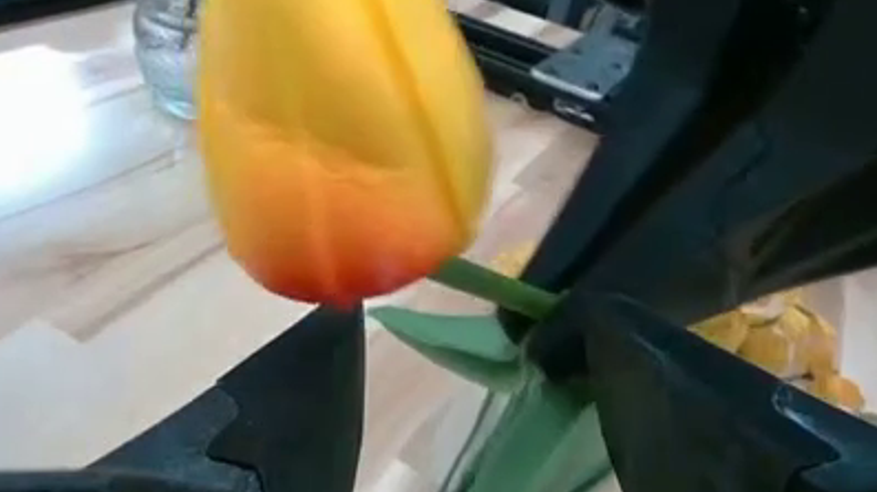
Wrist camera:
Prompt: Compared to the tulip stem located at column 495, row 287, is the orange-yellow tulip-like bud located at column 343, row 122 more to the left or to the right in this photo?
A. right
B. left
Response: B. left

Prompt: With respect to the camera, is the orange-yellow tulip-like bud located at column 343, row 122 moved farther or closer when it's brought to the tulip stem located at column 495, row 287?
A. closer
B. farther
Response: B. farther

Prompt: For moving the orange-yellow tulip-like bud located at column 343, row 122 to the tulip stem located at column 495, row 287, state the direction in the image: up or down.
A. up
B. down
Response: B. down

